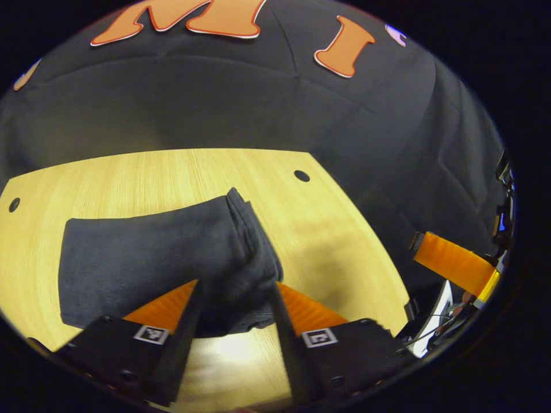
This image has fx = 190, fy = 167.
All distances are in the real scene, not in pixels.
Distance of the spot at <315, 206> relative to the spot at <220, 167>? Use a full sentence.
The spot at <220, 167> and the spot at <315, 206> are 10.4 inches apart.
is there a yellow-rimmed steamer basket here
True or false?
False.
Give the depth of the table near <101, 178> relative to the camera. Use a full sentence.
The table near <101, 178> appears at a camera distance of 10.8 inches.
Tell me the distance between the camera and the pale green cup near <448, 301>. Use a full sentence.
No pale green cup in view, so I can't say.
